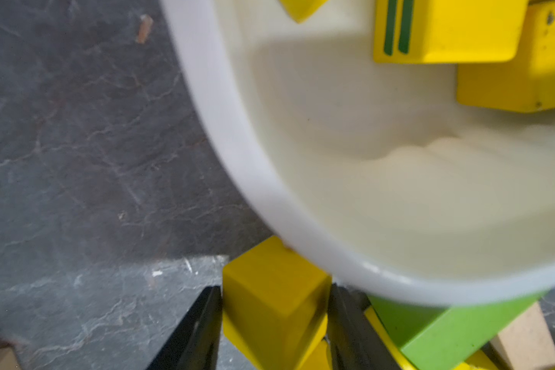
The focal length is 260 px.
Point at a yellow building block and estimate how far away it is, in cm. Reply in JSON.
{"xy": [273, 292], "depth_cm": 8.3}
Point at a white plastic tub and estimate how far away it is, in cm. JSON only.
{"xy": [444, 202], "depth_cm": 6.5}
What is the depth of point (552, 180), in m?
0.066
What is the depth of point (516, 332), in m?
0.127
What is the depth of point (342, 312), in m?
0.080
